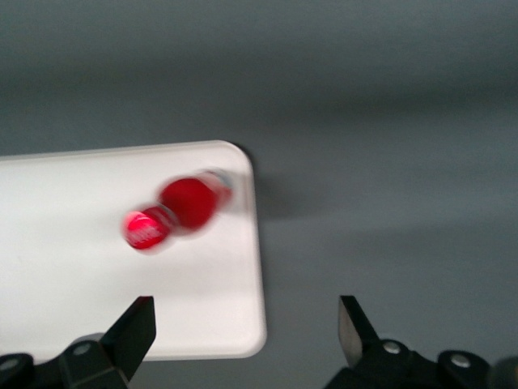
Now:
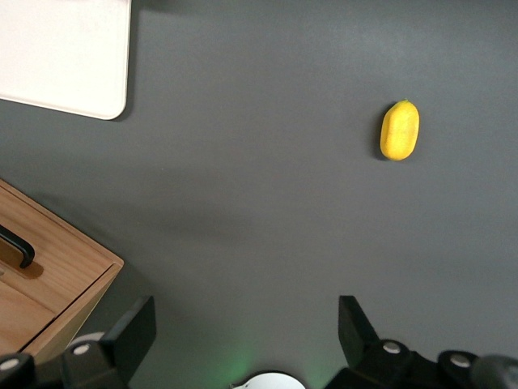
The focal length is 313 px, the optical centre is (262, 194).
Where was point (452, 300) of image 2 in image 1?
out of view
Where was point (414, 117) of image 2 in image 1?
out of view
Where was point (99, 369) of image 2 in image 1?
on the gripper
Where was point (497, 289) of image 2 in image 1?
out of view
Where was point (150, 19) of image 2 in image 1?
[275, 229]
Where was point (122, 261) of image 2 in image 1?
out of view
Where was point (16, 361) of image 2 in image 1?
on the gripper
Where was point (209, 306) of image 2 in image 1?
out of view
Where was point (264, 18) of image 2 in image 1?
[413, 194]
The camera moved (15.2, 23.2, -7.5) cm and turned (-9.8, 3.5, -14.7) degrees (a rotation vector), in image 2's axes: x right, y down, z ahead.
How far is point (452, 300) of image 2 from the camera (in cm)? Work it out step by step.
In image 1: out of view, so can't triangulate
Depth: about 56.4 cm
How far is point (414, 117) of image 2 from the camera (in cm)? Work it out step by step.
In image 1: out of view, so can't triangulate
Depth: about 43.2 cm
